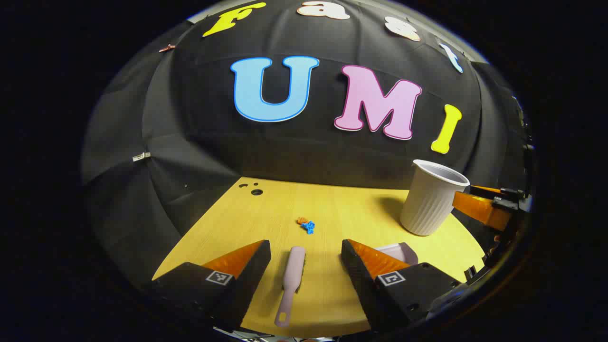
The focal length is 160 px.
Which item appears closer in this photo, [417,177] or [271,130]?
[417,177]

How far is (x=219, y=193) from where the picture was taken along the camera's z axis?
2.174 ft

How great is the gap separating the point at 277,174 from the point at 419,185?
567 mm

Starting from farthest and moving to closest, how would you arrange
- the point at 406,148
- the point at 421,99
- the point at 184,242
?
the point at 406,148
the point at 421,99
the point at 184,242

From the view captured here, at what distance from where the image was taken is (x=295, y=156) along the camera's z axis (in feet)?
2.04

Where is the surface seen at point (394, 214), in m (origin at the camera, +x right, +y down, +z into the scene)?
(0.368, 0.185, 0.515)

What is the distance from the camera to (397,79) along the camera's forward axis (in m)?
0.39

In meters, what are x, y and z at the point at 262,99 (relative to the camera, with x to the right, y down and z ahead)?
(-0.148, -0.305, 0.470)

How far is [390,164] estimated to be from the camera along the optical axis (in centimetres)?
61.2

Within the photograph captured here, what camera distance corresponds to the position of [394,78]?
386 mm

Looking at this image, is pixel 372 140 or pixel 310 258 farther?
pixel 372 140

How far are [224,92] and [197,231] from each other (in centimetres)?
56.3

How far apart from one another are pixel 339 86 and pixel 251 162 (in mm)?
507

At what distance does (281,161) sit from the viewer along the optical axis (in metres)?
0.64

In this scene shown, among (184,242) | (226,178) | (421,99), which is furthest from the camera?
(226,178)

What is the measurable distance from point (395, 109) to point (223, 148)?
0.75m

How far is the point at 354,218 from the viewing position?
1.636ft

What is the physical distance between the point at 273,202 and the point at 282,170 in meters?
0.18

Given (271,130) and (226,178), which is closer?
(271,130)

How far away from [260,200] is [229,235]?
0.22 metres

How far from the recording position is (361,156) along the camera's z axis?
606 millimetres

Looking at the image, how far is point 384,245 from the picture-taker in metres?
0.37

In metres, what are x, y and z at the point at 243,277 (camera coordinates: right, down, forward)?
(-0.046, 0.090, 0.084)
